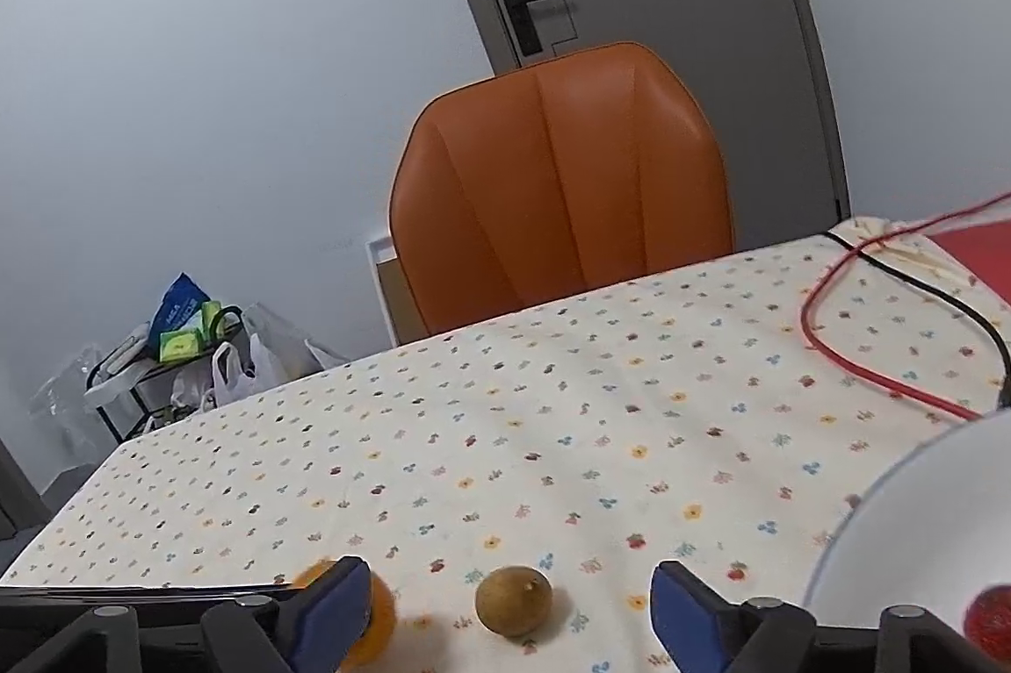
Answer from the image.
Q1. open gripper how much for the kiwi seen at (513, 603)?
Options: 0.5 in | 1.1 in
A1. 1.1 in

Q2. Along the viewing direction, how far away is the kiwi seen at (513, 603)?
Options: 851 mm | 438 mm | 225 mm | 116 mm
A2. 225 mm

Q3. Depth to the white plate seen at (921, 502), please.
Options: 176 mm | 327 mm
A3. 176 mm

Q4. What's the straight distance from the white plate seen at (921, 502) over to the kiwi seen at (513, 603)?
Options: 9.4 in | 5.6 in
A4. 5.6 in

